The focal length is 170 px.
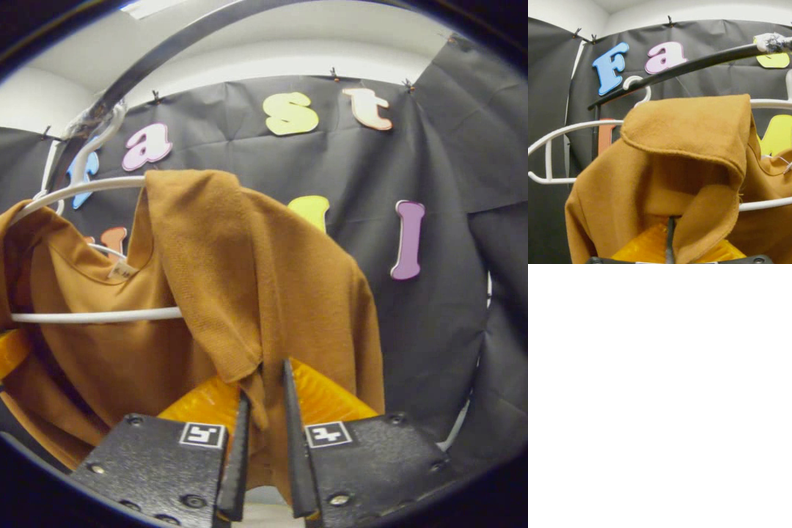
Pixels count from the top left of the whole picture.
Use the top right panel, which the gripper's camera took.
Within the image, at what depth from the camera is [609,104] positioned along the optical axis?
874 millimetres

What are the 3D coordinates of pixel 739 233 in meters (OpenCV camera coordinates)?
(0.075, 0.112, 0.125)

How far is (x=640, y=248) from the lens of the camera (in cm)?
7.6

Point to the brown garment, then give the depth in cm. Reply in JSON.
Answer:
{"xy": [679, 161], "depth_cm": 9.9}

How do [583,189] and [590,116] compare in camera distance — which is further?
[590,116]

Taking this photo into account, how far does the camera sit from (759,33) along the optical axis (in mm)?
640

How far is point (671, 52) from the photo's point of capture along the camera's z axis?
2.617 feet

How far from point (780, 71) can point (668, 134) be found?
791 millimetres

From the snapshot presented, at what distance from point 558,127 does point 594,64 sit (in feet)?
1.597

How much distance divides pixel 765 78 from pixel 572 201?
790 millimetres

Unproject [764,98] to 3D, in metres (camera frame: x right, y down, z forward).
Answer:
(0.427, -0.167, 0.596)

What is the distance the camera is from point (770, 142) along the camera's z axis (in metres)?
0.545

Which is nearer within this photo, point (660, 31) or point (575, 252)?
point (575, 252)

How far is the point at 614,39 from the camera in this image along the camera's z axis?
0.949 meters

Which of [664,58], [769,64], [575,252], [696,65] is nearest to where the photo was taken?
[575,252]

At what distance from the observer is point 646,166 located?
0.103 meters

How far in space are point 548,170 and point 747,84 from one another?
2.445ft

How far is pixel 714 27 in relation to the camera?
2.431ft
